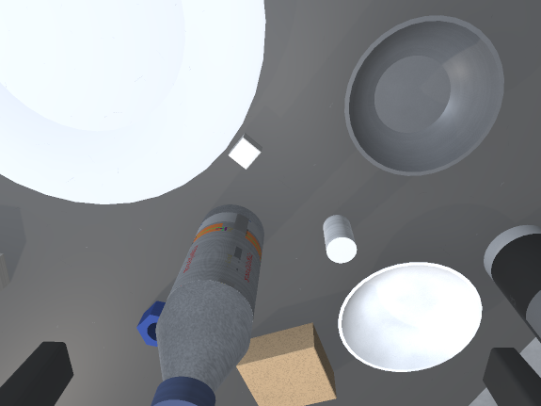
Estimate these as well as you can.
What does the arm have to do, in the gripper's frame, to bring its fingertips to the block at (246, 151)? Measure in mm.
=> Left: 27 millimeters, up: 2 millimeters and forward: 215 millimeters
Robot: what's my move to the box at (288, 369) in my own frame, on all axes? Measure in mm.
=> Right: 7 millimeters, down: 206 millimeters and forward: 206 millimeters
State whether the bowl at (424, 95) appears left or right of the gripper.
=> Right
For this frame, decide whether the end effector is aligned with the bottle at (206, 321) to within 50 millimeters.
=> No
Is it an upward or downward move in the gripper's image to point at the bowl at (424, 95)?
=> Up
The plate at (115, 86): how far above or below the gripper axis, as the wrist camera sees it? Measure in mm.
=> Up: 48 millimeters
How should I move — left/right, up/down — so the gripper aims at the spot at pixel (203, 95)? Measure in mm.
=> Left: 56 millimeters and up: 42 millimeters
